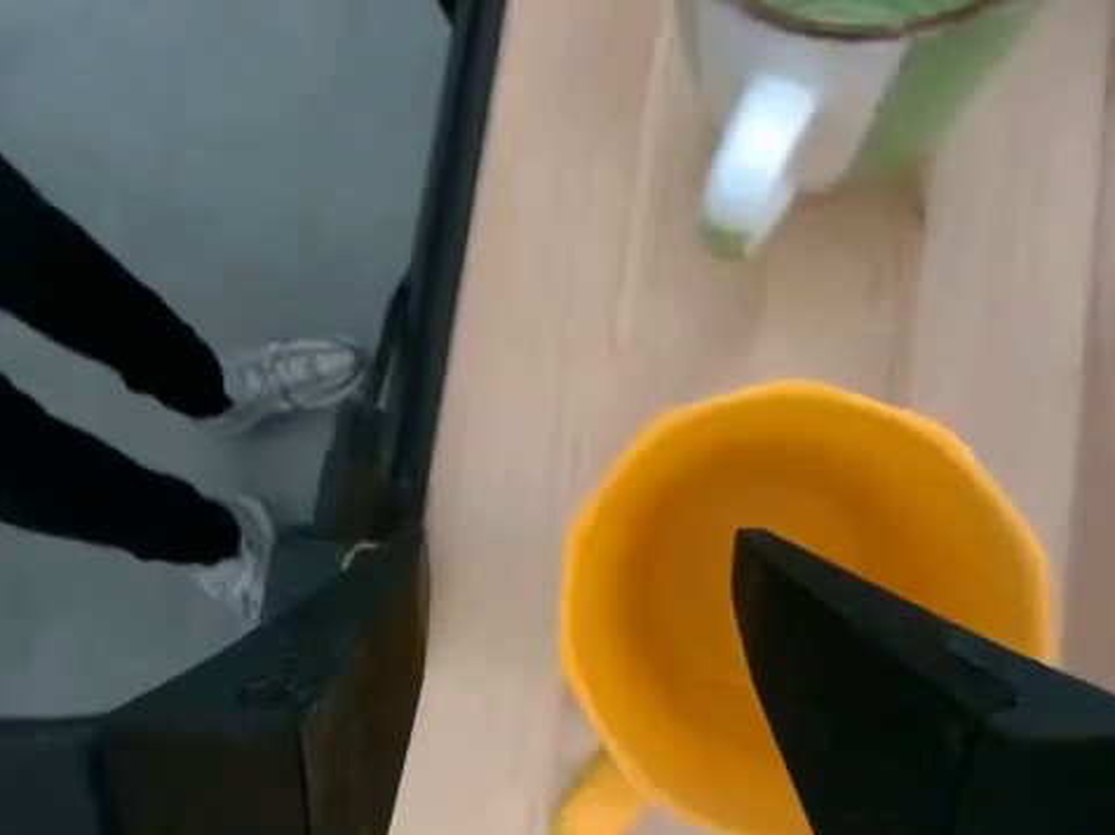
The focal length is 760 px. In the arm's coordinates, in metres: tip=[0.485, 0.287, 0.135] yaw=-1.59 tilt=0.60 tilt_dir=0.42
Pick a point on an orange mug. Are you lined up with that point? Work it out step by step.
Orange mug: at (688, 587)
Going straight down, the gripper lands at: (657, 560)
Gap right in the image ≈ 0.006 m
Gap up in the image ≈ -0.008 m
Image right, in the arm's axes = (cos(yaw), sin(yaw)) = (cos(-1.59), sin(-1.59)) = (-0.019, -1.000)
Image up, in the arm's axes = (-sin(yaw), cos(yaw)) = (1.000, -0.019)
Move = gap right * image right + gap up * image up = 0.006 * (-0.019, -1.000) + (-0.008) * (1.000, -0.019) = (-0.008, -0.006) m
Target = tip + move = (0.485, 0.287) + (-0.008, -0.006) = (0.477, 0.281) m
Distance to move = sqrt((-0.008)^2 + (-0.006)^2) = 0.010 m
Lined up (within 0.02 m)? 0.010 < 0.02, so yes
